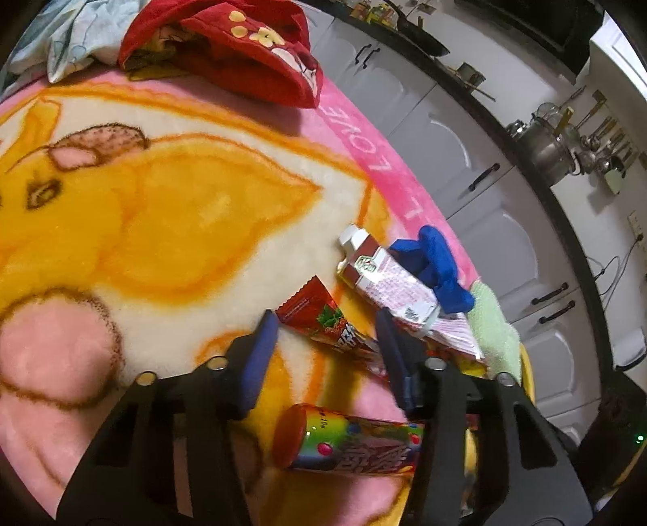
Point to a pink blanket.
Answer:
[409, 178]

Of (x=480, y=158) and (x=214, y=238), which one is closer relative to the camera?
(x=214, y=238)

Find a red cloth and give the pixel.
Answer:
(242, 44)

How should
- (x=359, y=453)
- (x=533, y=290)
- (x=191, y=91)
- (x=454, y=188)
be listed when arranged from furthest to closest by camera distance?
1. (x=454, y=188)
2. (x=533, y=290)
3. (x=191, y=91)
4. (x=359, y=453)

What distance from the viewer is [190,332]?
0.098m

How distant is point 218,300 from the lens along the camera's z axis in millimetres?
112

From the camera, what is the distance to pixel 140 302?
90mm

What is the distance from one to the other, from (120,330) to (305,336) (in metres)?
0.094

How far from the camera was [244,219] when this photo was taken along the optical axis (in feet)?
0.467

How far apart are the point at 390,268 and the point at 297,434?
0.357 ft

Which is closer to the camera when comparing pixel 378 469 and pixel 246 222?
pixel 378 469

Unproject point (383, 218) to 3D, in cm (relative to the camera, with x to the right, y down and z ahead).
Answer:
(5.5, -3.6, 22.2)

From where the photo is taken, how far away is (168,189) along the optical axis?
0.403 ft

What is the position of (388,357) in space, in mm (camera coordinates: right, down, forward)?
(27, 41, 94)

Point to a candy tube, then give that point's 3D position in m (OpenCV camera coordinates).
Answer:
[356, 445], at (0.014, 0.079, 0.083)

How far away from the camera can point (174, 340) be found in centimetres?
9.2

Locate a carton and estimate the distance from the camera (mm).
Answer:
(387, 278), 146 mm

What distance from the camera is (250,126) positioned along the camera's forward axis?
18.9 centimetres

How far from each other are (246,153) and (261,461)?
0.193m

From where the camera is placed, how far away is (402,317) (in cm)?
14.3

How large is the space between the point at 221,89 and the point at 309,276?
0.212 metres

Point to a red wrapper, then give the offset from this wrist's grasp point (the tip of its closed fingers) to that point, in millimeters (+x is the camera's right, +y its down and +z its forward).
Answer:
(323,319), offset (0, -6, -17)
